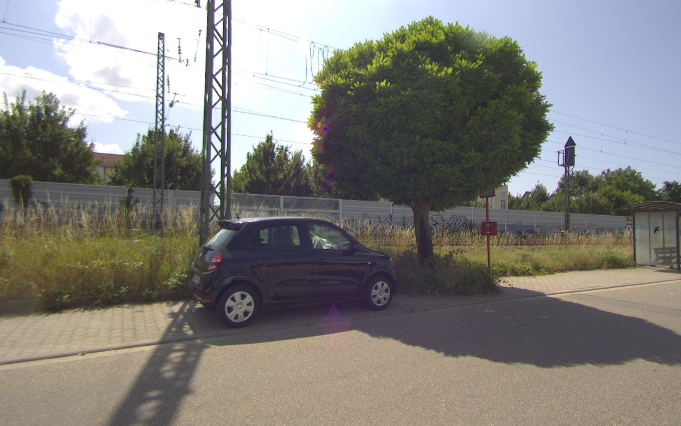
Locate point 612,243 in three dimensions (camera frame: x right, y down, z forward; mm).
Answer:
(13710, 1498, 19039)

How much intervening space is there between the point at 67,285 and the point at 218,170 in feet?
13.7

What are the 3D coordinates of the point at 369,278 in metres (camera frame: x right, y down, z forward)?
(0.52, 1.09, 6.55)

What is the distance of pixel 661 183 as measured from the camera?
76310 millimetres

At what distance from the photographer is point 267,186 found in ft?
102

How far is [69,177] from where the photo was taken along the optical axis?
24.2 meters

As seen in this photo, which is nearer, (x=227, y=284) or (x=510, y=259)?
(x=227, y=284)

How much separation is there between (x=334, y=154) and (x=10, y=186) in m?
20.3

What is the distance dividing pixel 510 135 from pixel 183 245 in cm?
730

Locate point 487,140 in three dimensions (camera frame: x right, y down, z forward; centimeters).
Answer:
(298, -142, 771)

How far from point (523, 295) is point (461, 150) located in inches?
137

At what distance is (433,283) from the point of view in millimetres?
8003

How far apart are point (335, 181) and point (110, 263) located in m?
5.47

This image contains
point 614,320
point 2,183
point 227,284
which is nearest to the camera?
point 227,284

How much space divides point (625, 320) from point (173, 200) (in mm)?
23998

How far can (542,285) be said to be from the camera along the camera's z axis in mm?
9816

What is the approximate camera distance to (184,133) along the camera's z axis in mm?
27896

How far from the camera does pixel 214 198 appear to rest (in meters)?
9.46

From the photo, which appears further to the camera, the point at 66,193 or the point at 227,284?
the point at 66,193

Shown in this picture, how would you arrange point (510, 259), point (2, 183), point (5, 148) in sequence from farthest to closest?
point (5, 148), point (2, 183), point (510, 259)

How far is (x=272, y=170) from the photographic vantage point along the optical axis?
99.5 ft

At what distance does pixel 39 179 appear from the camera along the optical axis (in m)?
21.9

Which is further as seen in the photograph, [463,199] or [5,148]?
[5,148]
